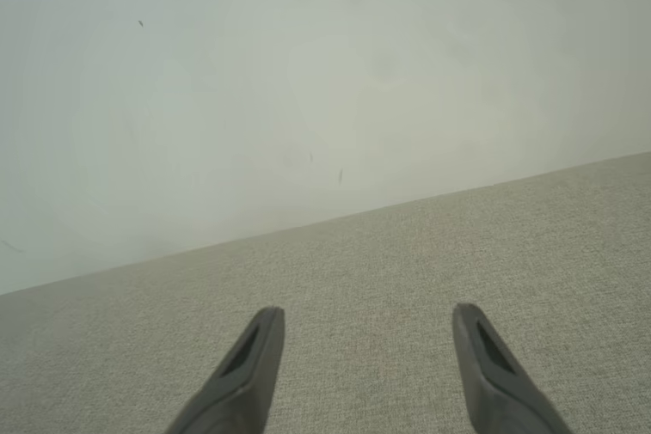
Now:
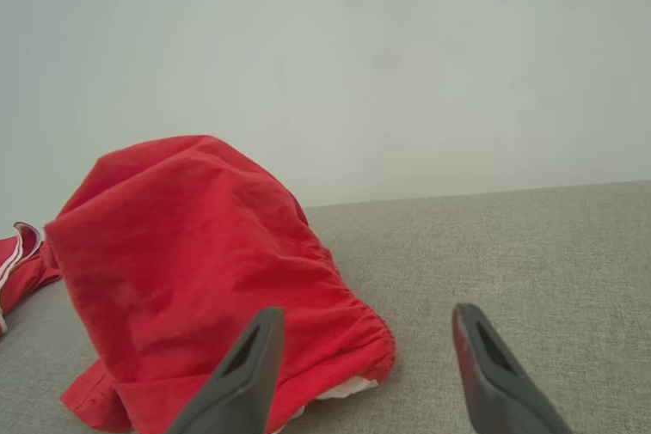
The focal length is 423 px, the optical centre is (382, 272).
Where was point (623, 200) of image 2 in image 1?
[419, 211]
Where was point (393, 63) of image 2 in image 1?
[233, 116]
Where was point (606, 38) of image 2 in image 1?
[404, 80]
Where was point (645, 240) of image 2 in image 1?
[422, 239]
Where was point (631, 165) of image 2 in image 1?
[450, 179]
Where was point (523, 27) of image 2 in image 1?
[336, 78]
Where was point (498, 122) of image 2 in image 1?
[335, 157]
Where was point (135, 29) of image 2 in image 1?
out of view
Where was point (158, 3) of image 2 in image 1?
out of view
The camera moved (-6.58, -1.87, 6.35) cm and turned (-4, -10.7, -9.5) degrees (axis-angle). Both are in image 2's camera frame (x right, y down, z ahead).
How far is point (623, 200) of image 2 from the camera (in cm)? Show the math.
Match in image 1: (419, 211)
Lens distortion: small
Corrected for the turn = (419, 211) rotated by (4, 10.7, 9.5) degrees = (514, 192)
Disparity in x = 514 - 623 = -109 px
Pixels from centre = 514 - 382 = 132 px
Depth = (focal length × move right - pixels from centre × move ahead) / disparity = (423 × (-6.58) - 132 × 6.35) / (-109) = (-2783.34 - 838.2) / (-109) = -3621.54 / (-109) = 33.2 cm
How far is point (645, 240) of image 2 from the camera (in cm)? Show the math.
Match in image 1: (422, 239)
Lens distortion: small
Corrected for the turn = (422, 239) rotated by (4, 10.7, 9.5) degrees = (512, 221)
Disparity in x = 512 - 645 = -133 px
Pixels from centre = 512 - 382 = 130 px
Depth = (focal length × move right - pixels from centre × move ahead) / disparity = (423 × (-6.58) - 130 × 6.35) / (-133) = (-2783.34 - 825.5) / (-133) = -3608.84 / (-133) = 27.1 cm
